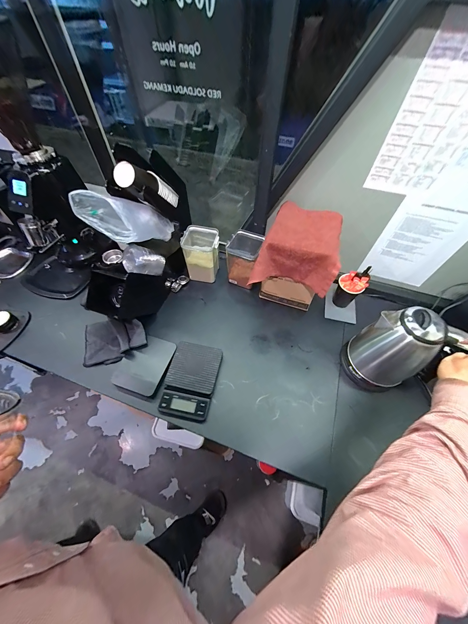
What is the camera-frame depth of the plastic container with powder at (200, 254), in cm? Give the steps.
Edges: (200, 226), (199, 282)
Real size across the line of sight ≈ 19.7 cm
Apparent size = √((200 − 199)² + (282 − 226)²) = 56 px
Focal length ≈ 230 px
Depth = focal length × real size / apparent size = 230 × 19.7 / 56 = 80.9 cm
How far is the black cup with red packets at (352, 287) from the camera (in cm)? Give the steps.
Edges: (332, 301), (371, 266)
Real size across the line of sight ≈ 16.6 cm
Apparent size = √((371 − 332)² + (301 − 266)²) = 52 px
Depth = focal length × real size / apparent size = 230 × 16.6 / 52 = 73.4 cm
